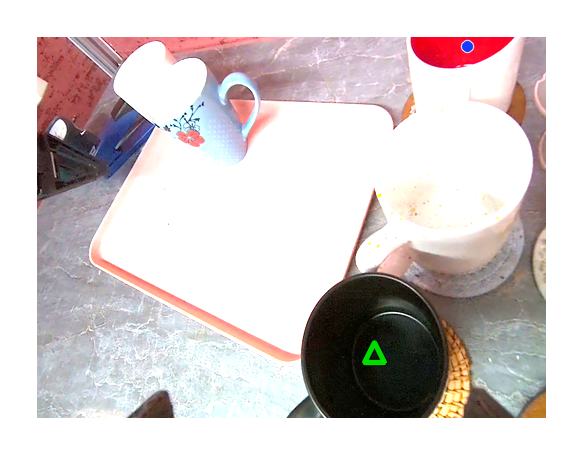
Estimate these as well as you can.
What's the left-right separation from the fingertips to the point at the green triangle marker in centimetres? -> right: 5.2
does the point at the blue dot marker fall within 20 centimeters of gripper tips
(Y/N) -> N
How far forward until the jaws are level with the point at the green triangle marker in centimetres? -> 12.2
